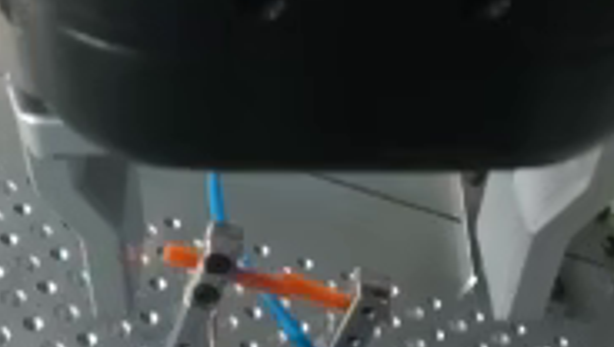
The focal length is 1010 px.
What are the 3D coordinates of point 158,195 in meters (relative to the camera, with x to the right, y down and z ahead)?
(-0.064, 0.009, 0.437)

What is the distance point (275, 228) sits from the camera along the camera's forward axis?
448mm

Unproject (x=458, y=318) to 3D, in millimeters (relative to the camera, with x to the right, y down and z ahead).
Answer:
(66, 63, 442)

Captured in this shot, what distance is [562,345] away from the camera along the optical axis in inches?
17.92

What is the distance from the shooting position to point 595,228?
1.776ft

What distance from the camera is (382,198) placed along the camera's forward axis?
49.6cm

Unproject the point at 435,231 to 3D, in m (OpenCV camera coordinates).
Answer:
(0.061, 0.028, 0.489)

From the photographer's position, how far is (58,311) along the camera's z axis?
0.366m

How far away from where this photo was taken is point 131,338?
365 mm

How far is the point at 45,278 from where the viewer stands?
0.374 meters

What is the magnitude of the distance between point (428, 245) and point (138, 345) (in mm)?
167

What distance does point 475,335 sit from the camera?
1.430 feet

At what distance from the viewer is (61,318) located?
367 mm
